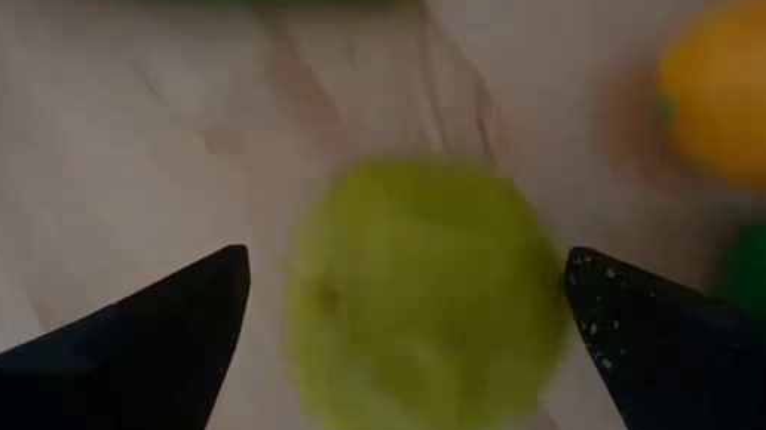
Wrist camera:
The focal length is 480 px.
What depth does the camera see the pale green round fruit at <419, 306> at? In cm, please. Roughly is fine. Digits only.
11

